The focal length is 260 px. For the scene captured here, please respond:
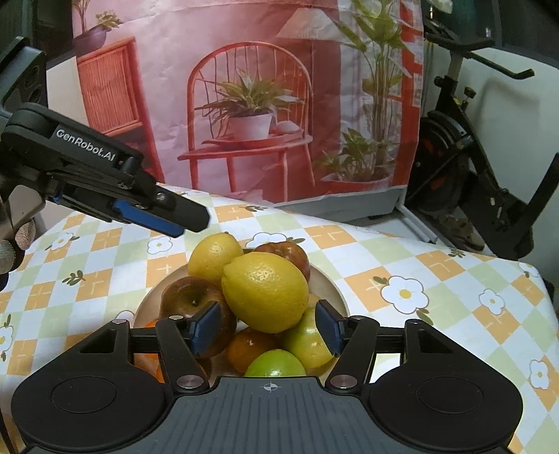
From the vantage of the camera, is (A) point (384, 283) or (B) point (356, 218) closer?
(A) point (384, 283)

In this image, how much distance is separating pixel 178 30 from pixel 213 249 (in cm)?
72.6

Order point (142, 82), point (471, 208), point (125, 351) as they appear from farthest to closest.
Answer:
point (471, 208)
point (142, 82)
point (125, 351)

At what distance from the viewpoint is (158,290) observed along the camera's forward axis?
0.826 ft

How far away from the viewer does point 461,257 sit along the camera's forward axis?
0.30 m

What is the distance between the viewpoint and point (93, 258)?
338mm

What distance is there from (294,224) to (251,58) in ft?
2.00

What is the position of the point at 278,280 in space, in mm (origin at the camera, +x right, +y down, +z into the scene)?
(6, 24, 170)

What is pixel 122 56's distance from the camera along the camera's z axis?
53.4cm

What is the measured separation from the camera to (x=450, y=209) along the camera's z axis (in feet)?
3.17

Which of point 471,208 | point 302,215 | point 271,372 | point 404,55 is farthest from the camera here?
point 471,208

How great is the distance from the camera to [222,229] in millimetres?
375

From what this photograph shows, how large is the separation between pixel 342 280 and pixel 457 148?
941 mm

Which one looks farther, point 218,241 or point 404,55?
point 404,55

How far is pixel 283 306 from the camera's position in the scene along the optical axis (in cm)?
16.8

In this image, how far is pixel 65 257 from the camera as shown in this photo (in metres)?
0.34

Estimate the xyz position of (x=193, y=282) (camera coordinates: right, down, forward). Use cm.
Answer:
(-5.8, 3.0, 19.5)

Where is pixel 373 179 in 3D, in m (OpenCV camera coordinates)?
(0.444, -0.274, 1.019)

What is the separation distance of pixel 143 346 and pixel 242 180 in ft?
2.81

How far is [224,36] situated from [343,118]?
49.9 cm

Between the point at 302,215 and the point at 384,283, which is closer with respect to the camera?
the point at 384,283

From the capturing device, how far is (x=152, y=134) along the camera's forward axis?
2.349 feet

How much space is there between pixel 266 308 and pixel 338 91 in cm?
87.0
